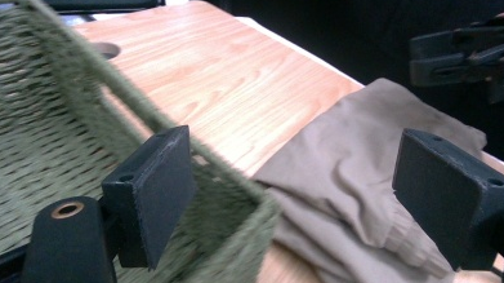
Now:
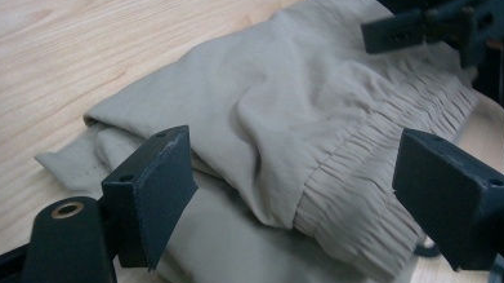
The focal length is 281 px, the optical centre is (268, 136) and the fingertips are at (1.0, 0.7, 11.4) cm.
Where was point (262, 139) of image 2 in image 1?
[363, 194]
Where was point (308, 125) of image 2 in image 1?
[378, 184]
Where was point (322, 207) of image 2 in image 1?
[404, 235]
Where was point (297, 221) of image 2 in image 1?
[388, 243]
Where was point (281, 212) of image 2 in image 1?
[379, 237]
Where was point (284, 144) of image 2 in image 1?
[376, 198]
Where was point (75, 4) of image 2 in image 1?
[209, 96]
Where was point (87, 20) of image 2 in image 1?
[219, 107]
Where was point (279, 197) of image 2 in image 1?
[378, 228]
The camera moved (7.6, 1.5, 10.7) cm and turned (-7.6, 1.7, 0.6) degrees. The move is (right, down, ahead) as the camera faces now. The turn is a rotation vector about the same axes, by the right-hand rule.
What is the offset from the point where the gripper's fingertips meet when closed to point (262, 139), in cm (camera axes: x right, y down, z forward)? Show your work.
Same point in image 1: (363, 194)
Lens distortion: small
Without the rotation = (363, 194) rotated by (7.6, -1.7, -0.6) degrees = (353, 155)
Shift in x = 353 − 262 = 91 px
Pixels from centre = 353 − 268 = 85 px
Depth = (focal length × move right − pixels from centre × move ahead) / shift = (281 × 7.6 − 85 × 10.7) / 91 = (2135.6 − 909.5) / 91 = 1226.1 / 91 = 13.5 cm
Right of the camera = (x − centre x) × depth / focal length = (262 − 268) × 13.5 / 281 = -0.3 cm
Down from the camera = (y − centre y) × depth / focal length = (139 − 136) × 13.5 / 281 = 0.1 cm
From the fingertips = (right, down, depth) − fingertips = (-0.3, 0.1, 13.5) − (1.0, 0.7, 11.4) = (-1.3, -0.6, 2.1) cm
Between the fingers? no
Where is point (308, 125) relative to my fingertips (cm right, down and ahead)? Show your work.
Same point in image 1: (378, 184)
Lens distortion: small
Without the rotation = (378, 184) rotated by (7.6, -1.7, -0.6) degrees = (367, 145)
Shift in x = 367 − 308 = 59 px
Pixels from centre = 367 − 268 = 99 px
Depth = (focal length × move right − pixels from centre × move ahead) / shift = (281 × 7.6 − 99 × 10.7) / 59 = (2135.6 − 1059.3) / 59 = 1076.3 / 59 = 18.2 cm
Right of the camera = (x − centre x) × depth / focal length = (308 − 268) × 18.2 / 281 = 2.6 cm
Down from the camera = (y − centre y) × depth / focal length = (125 − 136) × 18.2 / 281 = -0.7 cm
From the fingertips = (right, down, depth) − fingertips = (2.6, -0.7, 18.2) − (1.0, 0.7, 11.4) = (1.6, -1.4, 6.8) cm
Between the fingers? no
